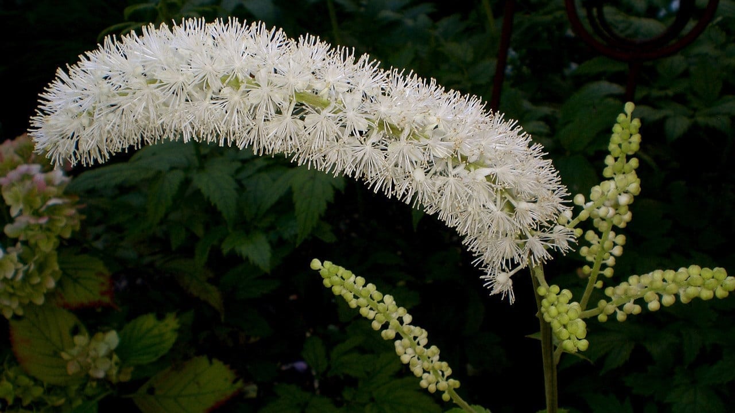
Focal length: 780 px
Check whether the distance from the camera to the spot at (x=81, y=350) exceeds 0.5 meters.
Nope
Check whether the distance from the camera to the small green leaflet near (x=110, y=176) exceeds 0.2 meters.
Yep
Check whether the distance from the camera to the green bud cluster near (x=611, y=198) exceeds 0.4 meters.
Nope
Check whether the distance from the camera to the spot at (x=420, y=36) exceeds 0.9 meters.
Nope
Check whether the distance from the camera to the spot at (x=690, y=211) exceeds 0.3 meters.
Yep
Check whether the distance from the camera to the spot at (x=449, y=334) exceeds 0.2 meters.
Yep
